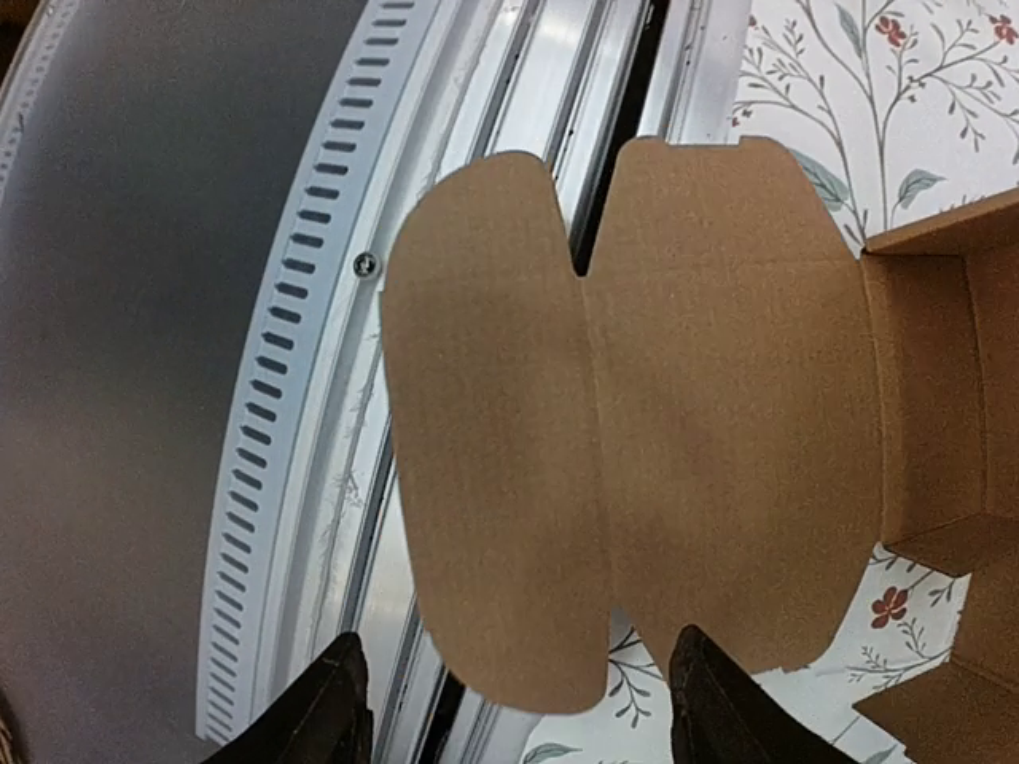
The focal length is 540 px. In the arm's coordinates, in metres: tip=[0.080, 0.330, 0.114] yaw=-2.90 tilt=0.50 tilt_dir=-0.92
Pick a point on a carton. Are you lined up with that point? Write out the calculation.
Carton: at (680, 436)
Where the gripper would land: (576, 526)
Offset right in the image ~ 0.037 m
Offset up in the image ~ 0.035 m
Image right, in the arm's axes = (cos(yaw), sin(yaw)) = (cos(-2.90), sin(-2.90)) = (-0.971, -0.239)
Image up, in the arm's axes = (-sin(yaw), cos(yaw)) = (0.239, -0.971)
Move = offset right * image right + offset up * image up = 0.037 * (-0.971, -0.239) + 0.035 * (0.239, -0.971) = (-0.028, -0.043) m
New position = tip + move = (0.080, 0.330) + (-0.028, -0.043) = (0.052, 0.287) m
Distance to move = sqrt((-0.028)**2 + (-0.043)**2) = 0.051 m
Lined up (within 0.02 m)? 0.051 >= 0.02, so no
